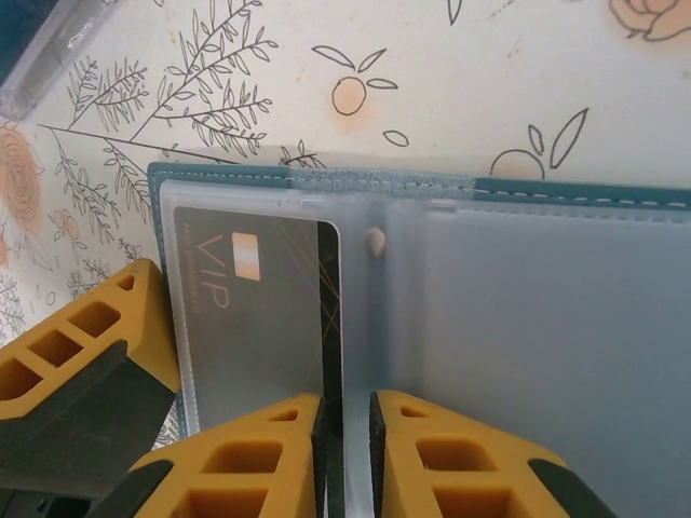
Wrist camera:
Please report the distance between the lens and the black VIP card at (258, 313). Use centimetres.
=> 11.0 cm.
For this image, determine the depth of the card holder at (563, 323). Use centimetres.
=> 7.7 cm.
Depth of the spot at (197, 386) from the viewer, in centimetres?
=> 13.0 cm.
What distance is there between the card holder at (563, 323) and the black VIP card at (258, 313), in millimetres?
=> 70 mm.
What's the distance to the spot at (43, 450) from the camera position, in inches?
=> 3.6 in.
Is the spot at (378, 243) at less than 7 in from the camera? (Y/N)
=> Y.
